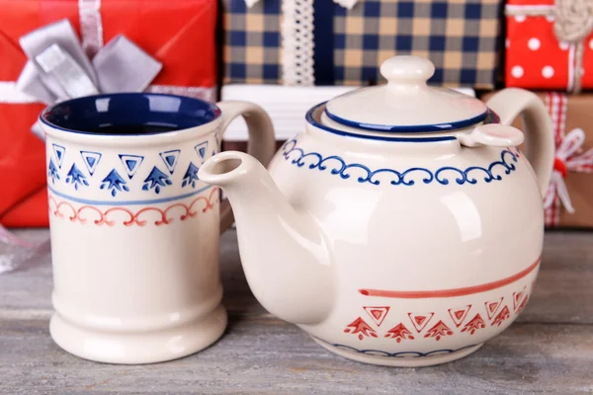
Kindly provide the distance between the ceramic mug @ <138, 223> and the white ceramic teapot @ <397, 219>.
13.4 centimeters

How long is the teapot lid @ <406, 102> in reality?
8.1 centimeters

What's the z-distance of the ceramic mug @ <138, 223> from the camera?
62.1 centimeters

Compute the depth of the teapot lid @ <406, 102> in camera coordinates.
61.3 centimeters

